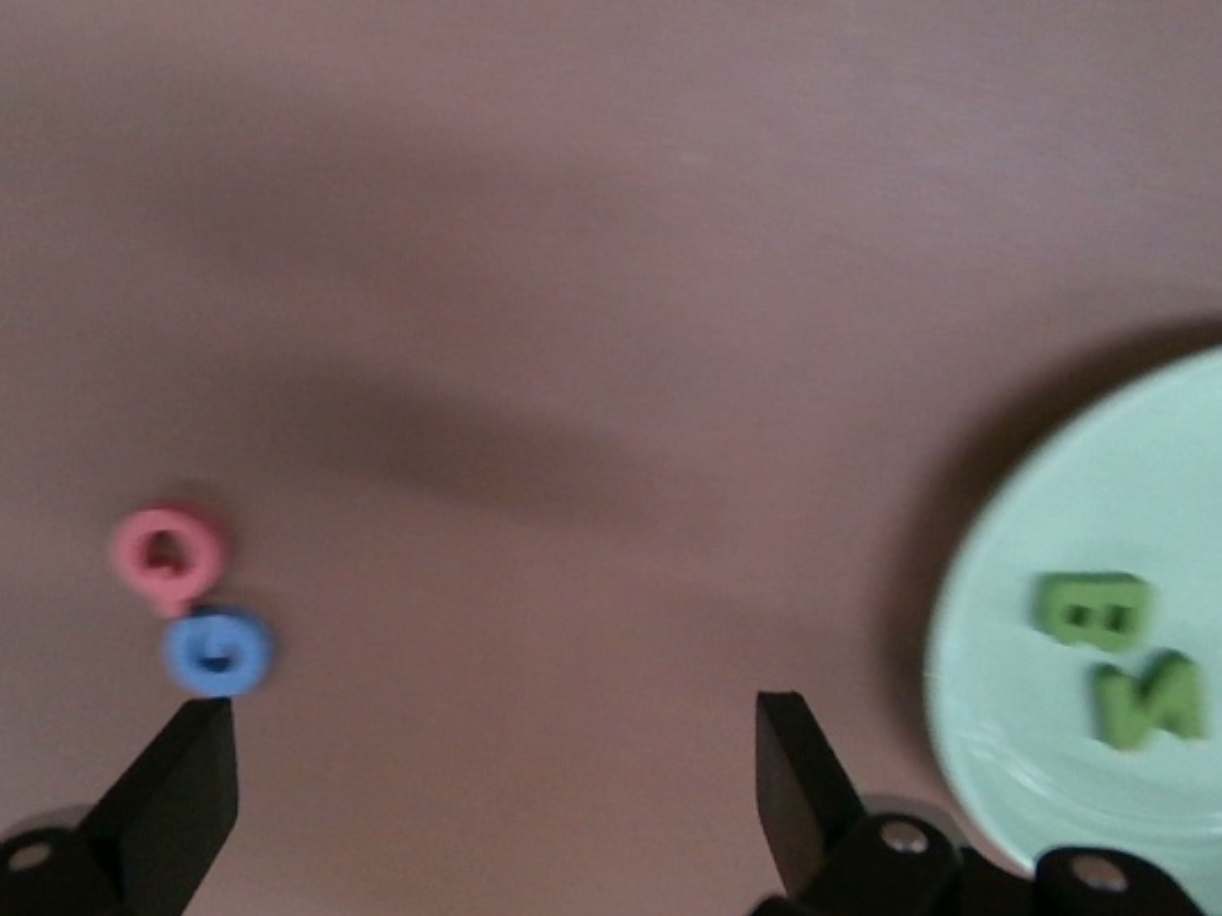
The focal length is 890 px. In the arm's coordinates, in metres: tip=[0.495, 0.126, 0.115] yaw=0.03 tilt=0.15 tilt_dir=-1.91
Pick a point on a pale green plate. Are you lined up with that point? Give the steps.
Pale green plate: pixel (1154, 487)
Spot straight below the gripper: (535, 479)
Gap right in the picture ≈ 0.191 m
Gap up in the picture ≈ -0.002 m
Picture right, in the arm's axes = (cos(yaw), sin(yaw)) = (cos(0.03), sin(0.03)) = (1.000, 0.030)
Picture up, in the arm's axes = (-sin(yaw), cos(yaw)) = (-0.030, 1.000)
Move = gap right × picture right + gap up × picture up = 0.191 × (1.000, 0.030) + (-0.002) × (-0.030, 1.000) = (0.191, 0.004) m
New position = tip + move = (0.495, 0.126) + (0.191, 0.004) = (0.686, 0.130) m
Distance to move = √(0.191² + 0.004²) = 0.191 m
Lined up (within 0.02 m)? 0.191 ≥ 0.02, so no
